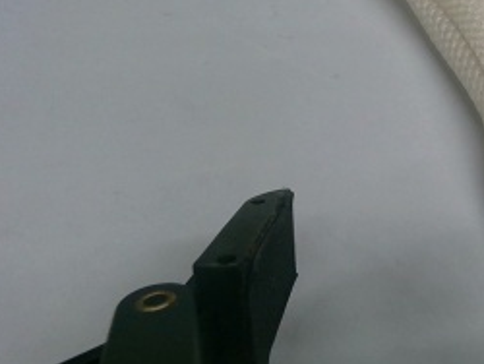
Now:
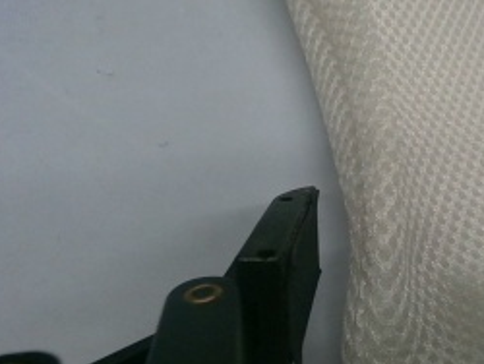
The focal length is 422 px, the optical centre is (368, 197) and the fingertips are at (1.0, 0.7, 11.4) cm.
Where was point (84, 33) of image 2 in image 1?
[265, 15]
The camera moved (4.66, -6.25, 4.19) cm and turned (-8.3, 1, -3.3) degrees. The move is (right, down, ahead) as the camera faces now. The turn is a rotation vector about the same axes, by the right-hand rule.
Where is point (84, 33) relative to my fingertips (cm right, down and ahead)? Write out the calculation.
In image 1: (265, 15)
Lens distortion: small
Corrected for the turn = (265, 15) rotated by (8.3, -1, 3.3) degrees = (262, -70)
Parallax in x = 262 - 84 = 178 px
Pixels from centre = 262 - 368 = -106 px
Depth = (focal length × move right - pixels from centre × move ahead) / parallax = (422 × 4.66 - (-106) × 4.19) / 178 = (1966.52 - (-444.14)) / 178 = 2410.66 / 178 = 13.5 cm
Right of the camera = (x - centre x) × depth / focal length = (84 - 368) × 13.5 / 422 = -9.1 cm
Down from the camera = (y - centre y) × depth / focal length = (33 - 197) × 13.5 / 422 = -5.2 cm
From the fingertips = (right, down, depth) - fingertips = (-9.1, -5.2, 13.5) - (1.0, 0.7, 11.4) = (-10.1, -5.9, 2.1) cm
Between the fingers? no
